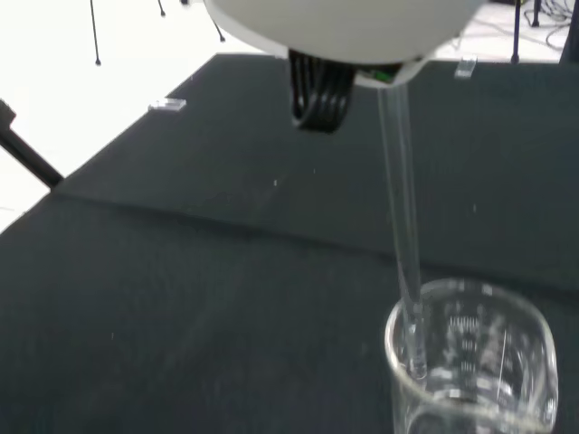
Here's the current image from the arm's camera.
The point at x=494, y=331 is 7.3 centimetres above the table.
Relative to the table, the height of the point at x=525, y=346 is 7.9 centimetres.
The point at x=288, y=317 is 0.0 centimetres above the table.
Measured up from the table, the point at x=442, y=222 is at 0.0 centimetres.
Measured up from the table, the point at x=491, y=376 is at 4.2 centimetres.
